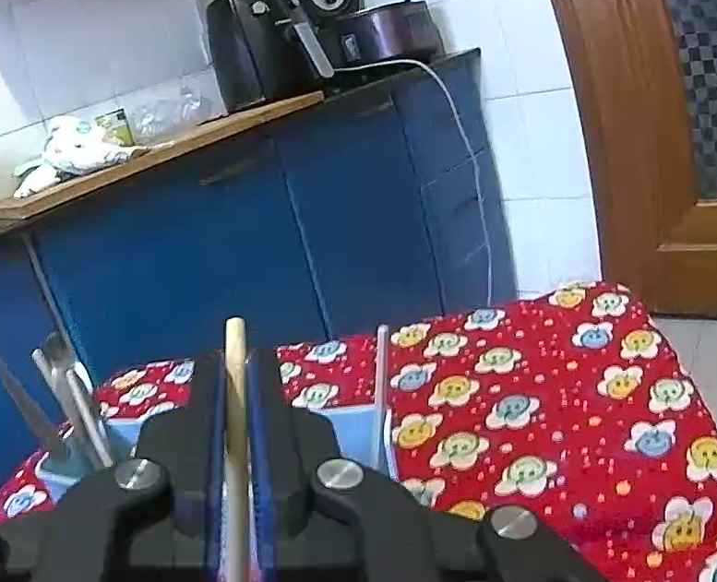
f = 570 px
Query: What's the range from the camera to the point at (527, 87)? I need it in cm.
Result: The point at (527, 87) sits about 142 centimeters away.
Query: Is the point at (663, 151) further back in the scene than the point at (175, 326)? (Y/N)
Result: Y
Query: which is nearer, the point at (175, 511) or the point at (456, 119)
Result: the point at (175, 511)
Query: Say the depth of the point at (472, 306). I need it in cm.
Result: The depth is 155 centimeters.
